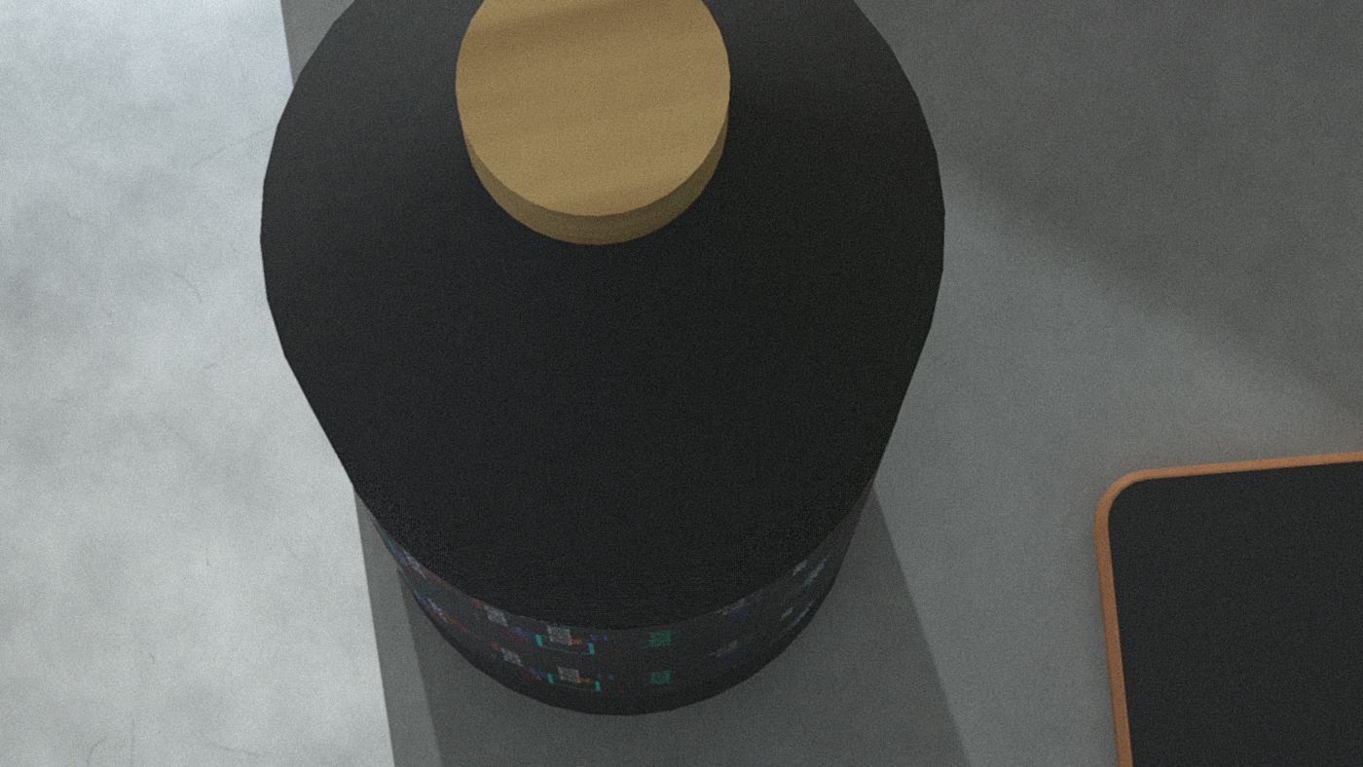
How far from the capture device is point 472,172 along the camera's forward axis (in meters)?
0.46

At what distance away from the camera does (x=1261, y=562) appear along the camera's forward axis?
0.74m

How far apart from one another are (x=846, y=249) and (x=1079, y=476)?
26.3 cm

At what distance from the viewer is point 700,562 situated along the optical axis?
525 millimetres

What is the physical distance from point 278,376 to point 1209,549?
0.81m

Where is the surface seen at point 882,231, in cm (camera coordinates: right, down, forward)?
(2.5, -1.9, 50.3)

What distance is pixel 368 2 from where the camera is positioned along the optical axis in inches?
20.46

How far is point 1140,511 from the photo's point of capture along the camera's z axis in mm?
741

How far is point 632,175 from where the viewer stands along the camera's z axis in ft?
1.45

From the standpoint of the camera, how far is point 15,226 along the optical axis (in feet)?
4.99

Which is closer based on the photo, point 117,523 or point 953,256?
point 953,256

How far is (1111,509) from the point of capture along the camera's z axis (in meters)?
0.74

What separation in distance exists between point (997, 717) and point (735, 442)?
0.838ft

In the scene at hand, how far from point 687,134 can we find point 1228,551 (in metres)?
0.32

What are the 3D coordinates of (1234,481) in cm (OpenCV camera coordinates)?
(10.1, 1.8, 74.2)

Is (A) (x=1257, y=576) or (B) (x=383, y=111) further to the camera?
(A) (x=1257, y=576)

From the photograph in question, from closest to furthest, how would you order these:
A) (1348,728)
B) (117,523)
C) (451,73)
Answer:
1. (451,73)
2. (1348,728)
3. (117,523)

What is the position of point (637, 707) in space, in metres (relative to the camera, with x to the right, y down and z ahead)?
(-0.008, 0.058, 0.725)

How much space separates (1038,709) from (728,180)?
0.964 ft

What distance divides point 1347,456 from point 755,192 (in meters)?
0.29

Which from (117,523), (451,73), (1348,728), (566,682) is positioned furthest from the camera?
(117,523)

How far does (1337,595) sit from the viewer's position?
73.8 cm

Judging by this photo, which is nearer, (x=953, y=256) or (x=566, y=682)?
(x=566, y=682)
